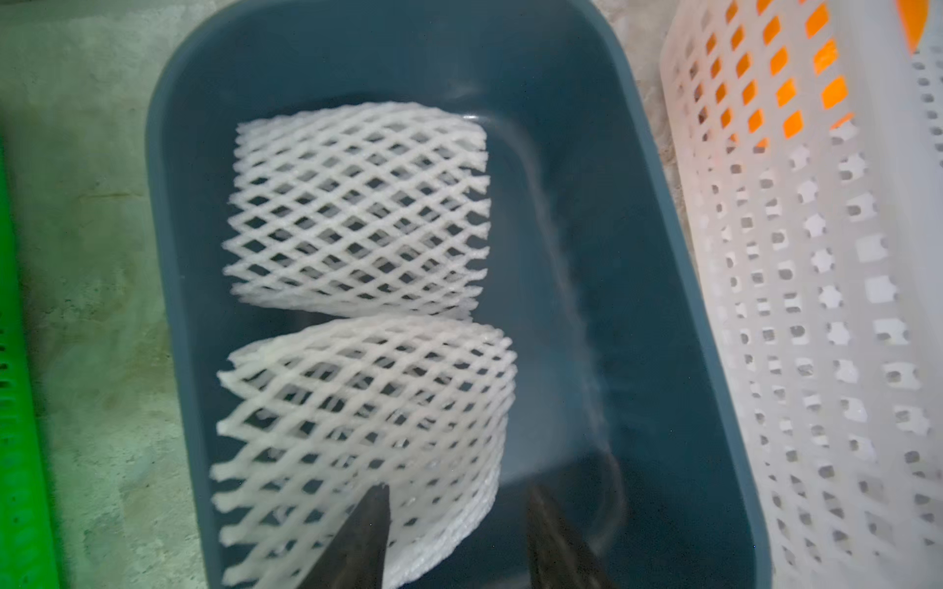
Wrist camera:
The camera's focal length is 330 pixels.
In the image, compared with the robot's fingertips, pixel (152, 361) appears higher.
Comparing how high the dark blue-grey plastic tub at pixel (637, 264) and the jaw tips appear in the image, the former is higher.
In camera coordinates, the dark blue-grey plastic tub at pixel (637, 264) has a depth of 121 mm.
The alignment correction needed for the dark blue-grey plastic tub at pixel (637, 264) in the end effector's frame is 65 mm to the right and 46 mm up.
